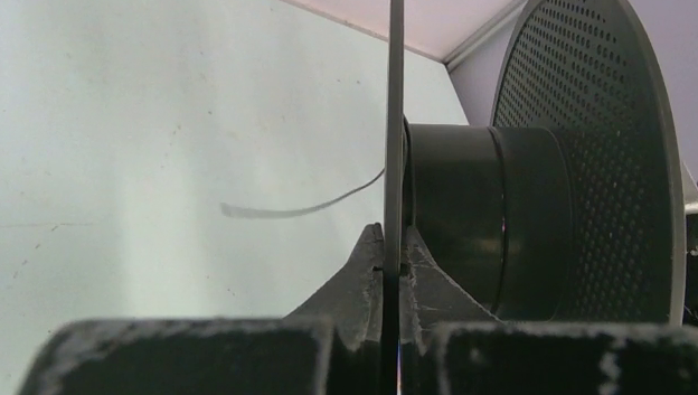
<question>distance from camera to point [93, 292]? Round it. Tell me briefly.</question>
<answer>Point [93, 292] has a depth from the camera of 0.42m.</answer>
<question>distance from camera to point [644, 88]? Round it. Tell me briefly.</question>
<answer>Point [644, 88] has a depth from the camera of 0.11m.</answer>
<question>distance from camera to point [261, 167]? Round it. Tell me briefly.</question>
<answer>Point [261, 167] has a depth from the camera of 0.59m.</answer>
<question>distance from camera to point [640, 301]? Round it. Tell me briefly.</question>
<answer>Point [640, 301] has a depth from the camera of 0.11m.</answer>
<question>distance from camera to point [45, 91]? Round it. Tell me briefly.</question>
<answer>Point [45, 91] has a depth from the camera of 0.47m.</answer>
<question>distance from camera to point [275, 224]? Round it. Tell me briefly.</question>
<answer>Point [275, 224] has a depth from the camera of 0.56m.</answer>
